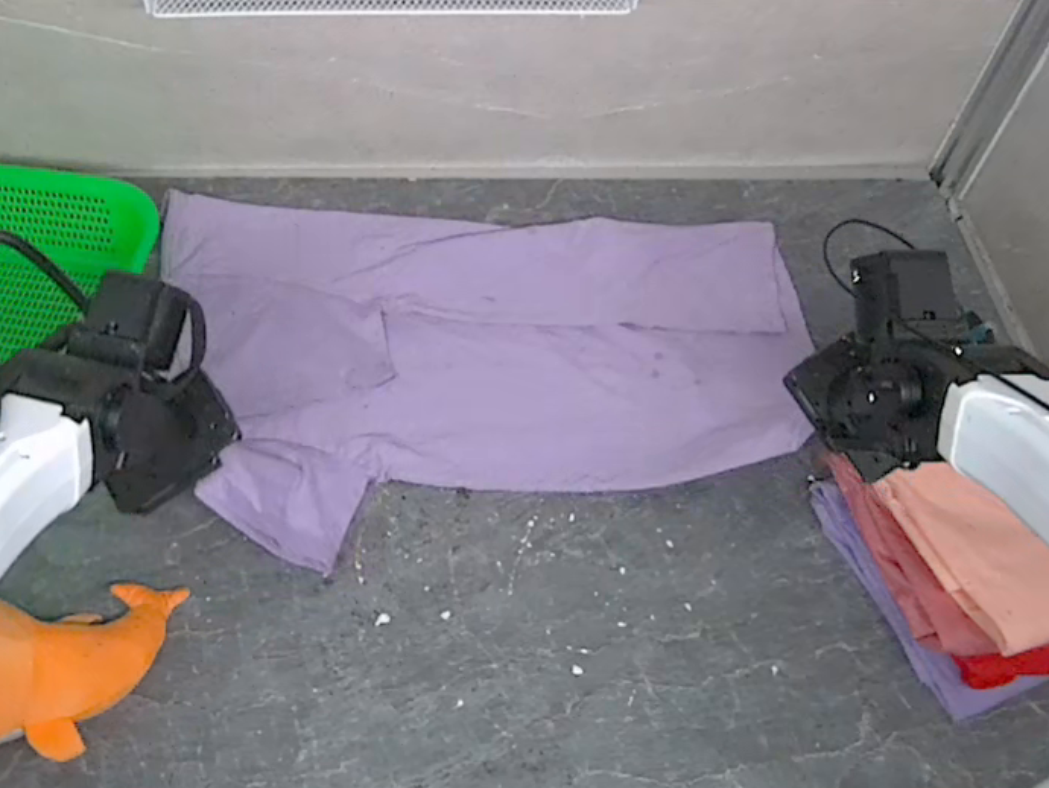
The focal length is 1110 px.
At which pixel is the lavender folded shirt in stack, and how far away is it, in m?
(970, 709), 0.858 m
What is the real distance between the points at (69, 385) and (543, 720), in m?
0.480
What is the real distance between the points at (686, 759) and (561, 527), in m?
0.207
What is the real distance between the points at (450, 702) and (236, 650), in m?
0.176
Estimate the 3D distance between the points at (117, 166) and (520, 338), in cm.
51.3
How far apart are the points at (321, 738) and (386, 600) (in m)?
0.122
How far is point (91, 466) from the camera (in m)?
0.615
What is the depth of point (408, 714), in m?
0.862
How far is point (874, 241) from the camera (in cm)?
117.9
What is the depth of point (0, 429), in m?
0.580
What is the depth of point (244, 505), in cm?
91.6
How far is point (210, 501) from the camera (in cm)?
89.9
